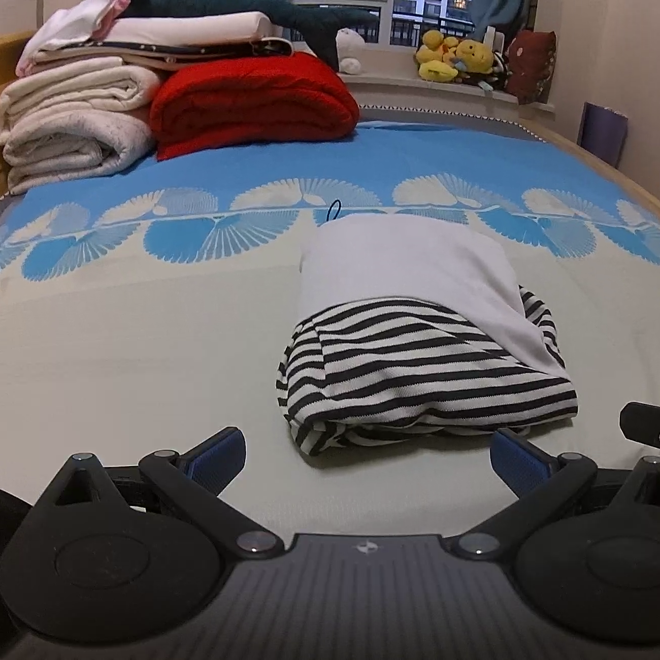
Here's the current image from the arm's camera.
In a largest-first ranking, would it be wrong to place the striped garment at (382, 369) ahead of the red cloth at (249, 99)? yes
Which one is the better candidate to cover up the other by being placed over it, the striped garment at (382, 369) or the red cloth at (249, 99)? the red cloth
